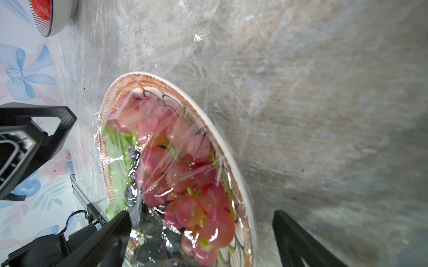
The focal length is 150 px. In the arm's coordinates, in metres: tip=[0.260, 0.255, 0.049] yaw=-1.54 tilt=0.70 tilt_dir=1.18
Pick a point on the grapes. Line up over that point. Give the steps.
Grapes: pixel (160, 159)
Spot straight below the gripper: (234, 190)
Offset right in the picture ≈ -0.036 m
Offset up in the picture ≈ 0.030 m
Picture right, in the arm's axes = (cos(yaw), sin(yaw)) = (cos(-1.54), sin(-1.54)) = (0.031, -1.000)
Picture up, in the arm's axes = (-sin(yaw), cos(yaw)) = (1.000, 0.031)
Move = offset right * picture right + offset up * picture up = -0.036 * (0.031, -1.000) + 0.030 * (1.000, 0.031) = (0.029, 0.037) m
New position = tip + move = (0.260, 0.255) + (0.029, 0.037) = (0.289, 0.292) m
Length of the move = sqrt(0.029^2 + 0.037^2) = 0.047 m
Lined up already (within 0.02 m)? 0.047 >= 0.02, so no
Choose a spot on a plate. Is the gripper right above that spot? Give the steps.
Plate: pixel (129, 79)
Spot straight below the gripper: (234, 190)
Offset right in the picture ≈ -0.080 m
Offset up in the picture ≈ 0.085 m
Picture right, in the arm's axes = (cos(yaw), sin(yaw)) = (cos(-1.54), sin(-1.54)) = (0.031, -1.000)
Picture up, in the arm's axes = (-sin(yaw), cos(yaw)) = (1.000, 0.031)
Move = offset right * picture right + offset up * picture up = -0.080 * (0.031, -1.000) + 0.085 * (1.000, 0.031) = (0.083, 0.083) m
New position = tip + move = (0.260, 0.255) + (0.083, 0.083) = (0.343, 0.338) m
Length of the move = sqrt(0.083^2 + 0.083^2) = 0.117 m
Lined up (within 0.02 m)? 0.117 >= 0.02, so no
